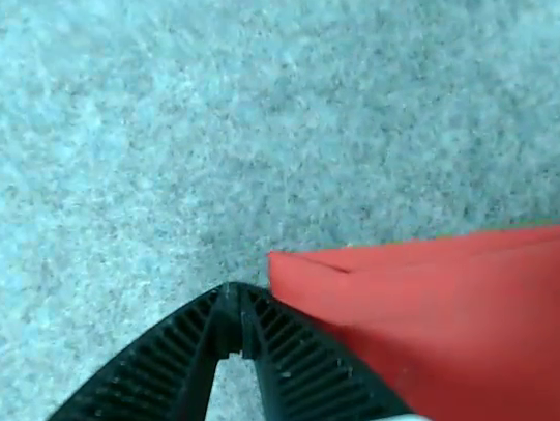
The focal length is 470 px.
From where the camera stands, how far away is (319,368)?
0.312 feet

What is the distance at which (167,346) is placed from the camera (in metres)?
0.10

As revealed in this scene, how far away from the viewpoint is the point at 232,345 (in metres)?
0.12

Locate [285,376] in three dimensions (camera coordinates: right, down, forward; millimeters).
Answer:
(1, 33, 94)

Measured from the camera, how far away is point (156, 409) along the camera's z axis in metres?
0.09

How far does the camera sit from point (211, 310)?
0.384 feet

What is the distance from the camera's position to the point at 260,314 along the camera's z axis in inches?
4.75

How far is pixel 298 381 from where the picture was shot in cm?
9.2

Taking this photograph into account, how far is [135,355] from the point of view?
9.6 centimetres

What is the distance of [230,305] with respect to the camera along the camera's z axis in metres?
0.12
